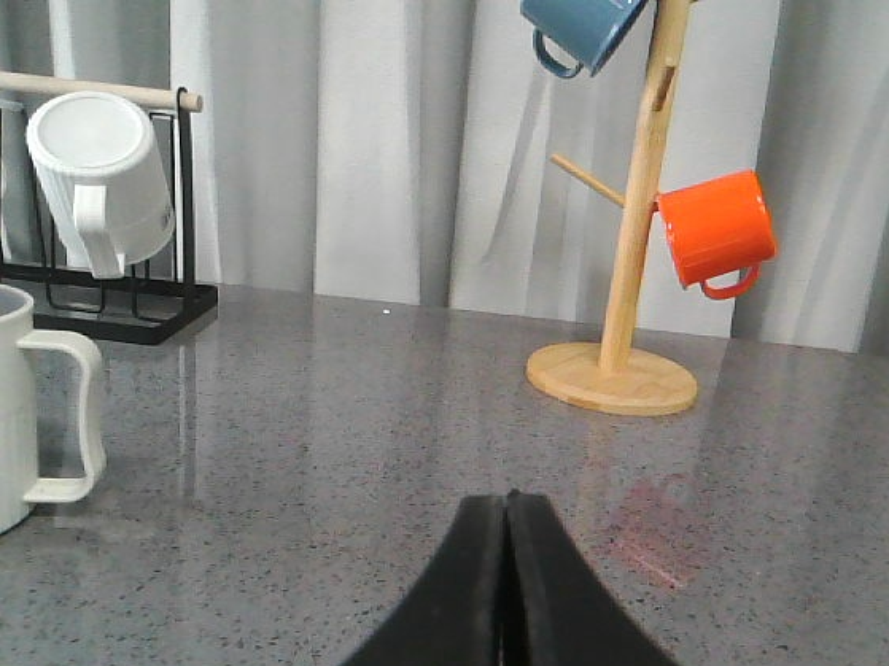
Q1. distance camera the cup at (91, 143)
A) 52.1 centimeters
B) 35.7 centimeters
A1. A) 52.1 centimeters

Q2. Quick check: width of the cup at (91, 143)?
A) 7.7 centimeters
B) 11.1 centimeters
C) 5.4 centimeters
D) 3.8 centimeters
A2. A) 7.7 centimeters

